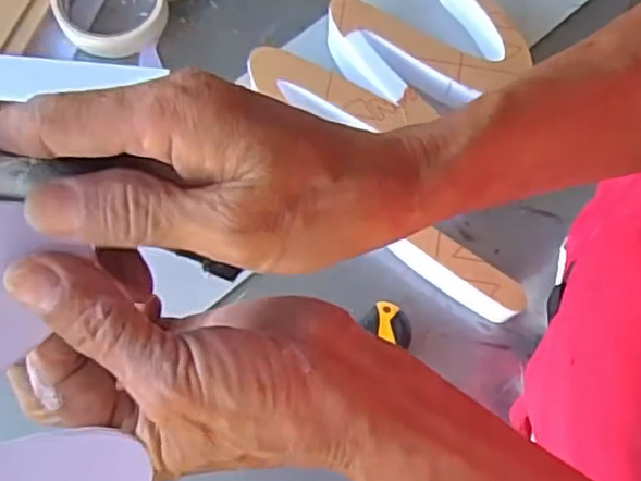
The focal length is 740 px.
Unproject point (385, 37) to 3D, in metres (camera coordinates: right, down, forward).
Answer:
(0.053, -0.162, 0.583)

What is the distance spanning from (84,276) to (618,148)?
0.228 meters

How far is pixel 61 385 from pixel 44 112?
96 mm

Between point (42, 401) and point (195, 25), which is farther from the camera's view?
point (195, 25)

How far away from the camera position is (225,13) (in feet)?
2.118

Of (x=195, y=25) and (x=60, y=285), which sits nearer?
(x=60, y=285)

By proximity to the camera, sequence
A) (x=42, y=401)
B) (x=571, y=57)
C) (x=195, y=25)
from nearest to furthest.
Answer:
(x=42, y=401), (x=571, y=57), (x=195, y=25)

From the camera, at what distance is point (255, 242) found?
0.760 feet

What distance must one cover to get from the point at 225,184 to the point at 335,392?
8.2 centimetres

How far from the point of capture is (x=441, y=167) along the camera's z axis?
0.851 ft

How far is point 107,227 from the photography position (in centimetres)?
23.7

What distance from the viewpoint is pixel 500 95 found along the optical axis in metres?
0.278

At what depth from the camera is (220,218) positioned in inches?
9.02

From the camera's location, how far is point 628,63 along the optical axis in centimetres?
30.5

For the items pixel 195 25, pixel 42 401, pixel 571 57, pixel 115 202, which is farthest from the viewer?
pixel 195 25

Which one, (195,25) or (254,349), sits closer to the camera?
(254,349)

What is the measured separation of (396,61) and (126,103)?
1.279ft

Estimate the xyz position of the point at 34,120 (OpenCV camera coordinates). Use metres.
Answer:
(-0.085, -0.036, 0.229)

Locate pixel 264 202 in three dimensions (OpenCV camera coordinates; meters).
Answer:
(-0.017, -0.012, 0.230)

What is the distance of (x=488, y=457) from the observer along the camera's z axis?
0.898ft

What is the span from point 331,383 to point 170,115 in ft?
0.345

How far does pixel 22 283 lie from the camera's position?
0.240 m

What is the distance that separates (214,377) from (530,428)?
0.304 meters
